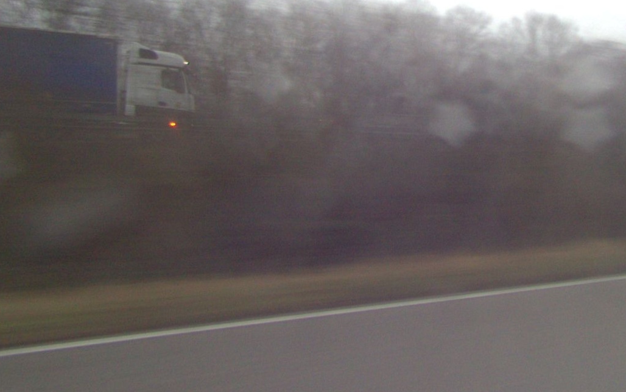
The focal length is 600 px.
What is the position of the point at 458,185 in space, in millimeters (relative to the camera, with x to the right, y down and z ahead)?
(3170, -213, 12840)

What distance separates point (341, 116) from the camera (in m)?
11.0

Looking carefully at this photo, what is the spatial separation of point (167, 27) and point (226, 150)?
215cm

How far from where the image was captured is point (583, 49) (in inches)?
516

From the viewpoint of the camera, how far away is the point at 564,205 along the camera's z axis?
1267 centimetres

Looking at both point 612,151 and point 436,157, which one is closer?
point 436,157

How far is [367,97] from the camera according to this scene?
1123 cm

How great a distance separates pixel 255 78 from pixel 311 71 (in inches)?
55.7

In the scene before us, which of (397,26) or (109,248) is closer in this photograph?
(109,248)

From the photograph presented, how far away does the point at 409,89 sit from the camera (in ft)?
42.5

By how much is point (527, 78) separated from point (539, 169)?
2288mm

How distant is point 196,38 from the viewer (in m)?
10.7

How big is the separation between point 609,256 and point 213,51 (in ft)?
25.2

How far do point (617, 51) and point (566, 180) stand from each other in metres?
4.47

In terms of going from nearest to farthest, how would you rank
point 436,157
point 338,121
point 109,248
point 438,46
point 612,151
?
1. point 109,248
2. point 338,121
3. point 436,157
4. point 438,46
5. point 612,151

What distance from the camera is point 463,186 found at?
11.7 meters

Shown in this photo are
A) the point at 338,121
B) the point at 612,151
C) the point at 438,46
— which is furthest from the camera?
the point at 612,151

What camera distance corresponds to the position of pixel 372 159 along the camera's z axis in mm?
11881

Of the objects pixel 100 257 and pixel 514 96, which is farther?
pixel 514 96

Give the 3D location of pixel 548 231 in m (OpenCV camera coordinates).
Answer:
(5.41, 0.81, 13.29)

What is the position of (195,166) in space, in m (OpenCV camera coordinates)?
(-1.93, -0.49, 10.50)

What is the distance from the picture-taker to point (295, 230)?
35.5 feet

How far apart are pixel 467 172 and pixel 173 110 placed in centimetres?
573
